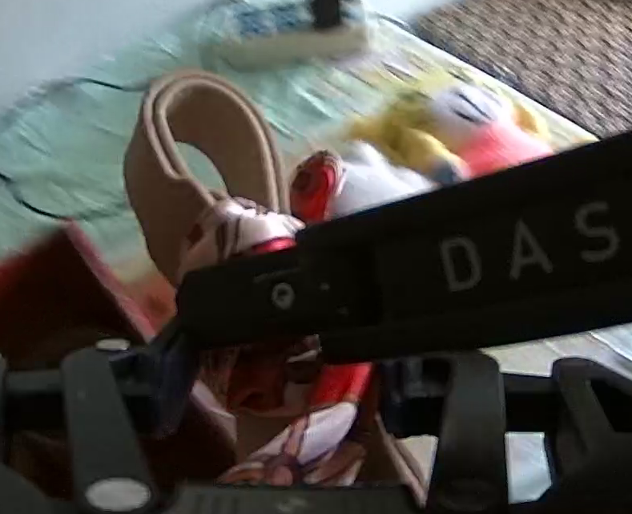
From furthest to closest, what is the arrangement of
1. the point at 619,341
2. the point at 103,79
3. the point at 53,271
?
the point at 103,79 > the point at 619,341 > the point at 53,271

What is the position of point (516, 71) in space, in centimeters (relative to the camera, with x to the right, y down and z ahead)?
(29.7, -26.5, 81.3)

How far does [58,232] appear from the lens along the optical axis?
299 mm

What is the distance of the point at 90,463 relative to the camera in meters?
0.067

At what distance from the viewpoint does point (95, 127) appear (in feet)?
1.897

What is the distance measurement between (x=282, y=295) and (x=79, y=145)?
0.534 meters

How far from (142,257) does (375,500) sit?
412 millimetres

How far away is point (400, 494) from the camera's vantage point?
2.59 inches

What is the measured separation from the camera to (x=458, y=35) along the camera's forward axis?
0.888 metres

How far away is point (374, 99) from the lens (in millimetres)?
572

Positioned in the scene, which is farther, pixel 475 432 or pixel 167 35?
pixel 167 35

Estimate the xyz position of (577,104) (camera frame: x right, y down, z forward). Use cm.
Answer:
(36.6, -20.1, 75.3)

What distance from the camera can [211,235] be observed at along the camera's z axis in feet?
0.423

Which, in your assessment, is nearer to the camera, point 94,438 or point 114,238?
point 94,438

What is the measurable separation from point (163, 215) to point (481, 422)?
0.089 metres

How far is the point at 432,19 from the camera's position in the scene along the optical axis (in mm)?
934

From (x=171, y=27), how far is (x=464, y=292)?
0.727 m

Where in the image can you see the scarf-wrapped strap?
[198,156]
